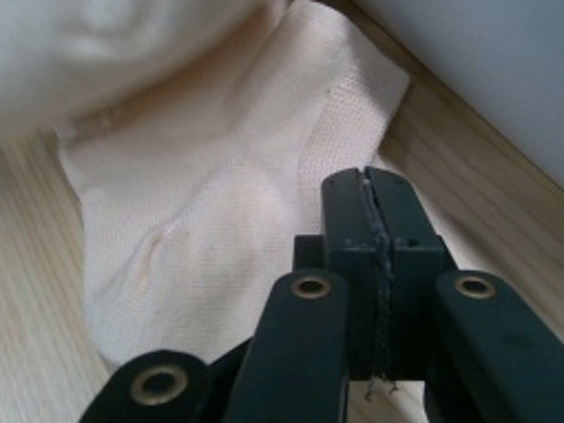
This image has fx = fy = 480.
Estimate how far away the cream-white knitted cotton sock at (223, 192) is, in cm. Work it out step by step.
True size ≈ 10.2 cm
Edges: (84, 279), (406, 79)
Apparent size = sqrt((406 - 84)^2 + (279 - 79)^2) = 379 px
Depth = focal length * true size / apparent size = 480 * 10.2 / 379 = 12.9 cm
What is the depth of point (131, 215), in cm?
12.7
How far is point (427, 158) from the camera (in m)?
0.131
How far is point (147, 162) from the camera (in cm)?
13.5
